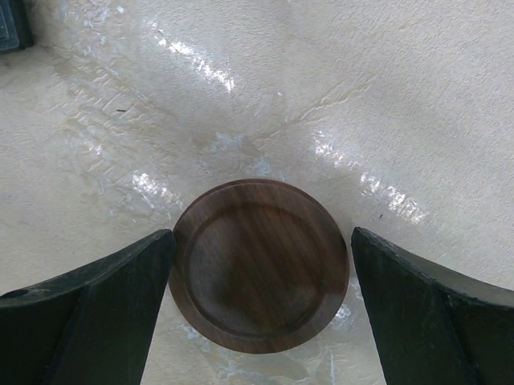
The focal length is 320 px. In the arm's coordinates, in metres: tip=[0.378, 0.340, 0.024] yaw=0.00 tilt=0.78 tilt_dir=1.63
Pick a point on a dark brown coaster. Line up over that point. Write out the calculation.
Dark brown coaster: at (259, 276)
Where the gripper would land: (260, 235)
Offset right in the picture: about -0.001 m
Offset up in the picture: about -0.020 m
Picture right, in the arm's axes = (cos(yaw), sin(yaw)) = (cos(0.00), sin(0.00)) = (1.000, 0.000)
Picture up, in the arm's axes = (-sin(yaw), cos(yaw)) = (0.000, 1.000)
Move = offset right * picture right + offset up * picture up = -0.001 * (1.000, 0.000) + (-0.020) * (0.000, 1.000) = (-0.001, -0.020) m
New position = tip + move = (0.378, 0.340) + (-0.001, -0.020) = (0.377, 0.320) m
Distance to move = sqrt((-0.001)^2 + (-0.020)^2) = 0.02002 m
Already lined up (within 0.02 m)? 0.02002 >= 0.02, so no
